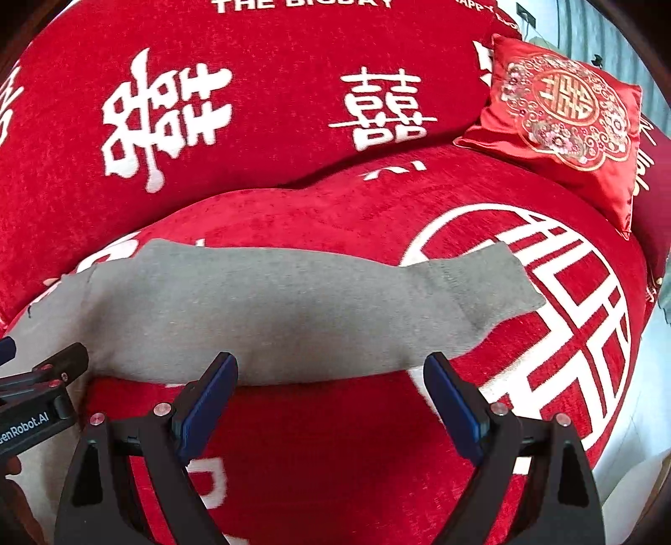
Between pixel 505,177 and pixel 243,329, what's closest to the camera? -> pixel 243,329
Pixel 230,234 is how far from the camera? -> approximately 26.0 centimetres
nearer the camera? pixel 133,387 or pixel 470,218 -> pixel 133,387
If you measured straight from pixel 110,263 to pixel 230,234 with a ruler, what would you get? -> approximately 17.0 centimetres
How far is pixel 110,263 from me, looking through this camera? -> approximately 23.5 centimetres
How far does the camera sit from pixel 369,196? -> approximately 30.9 centimetres
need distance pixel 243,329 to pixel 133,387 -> approximately 9.6 centimetres
